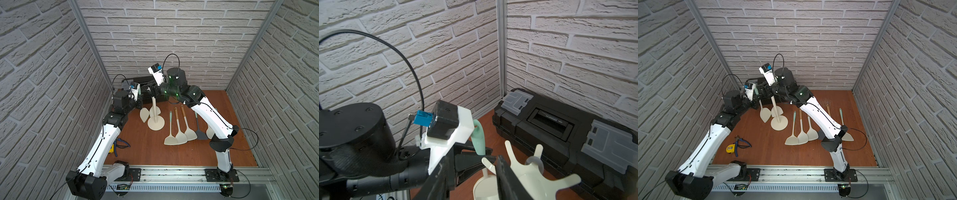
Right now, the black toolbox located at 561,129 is 40 centimeters from the gripper tips.
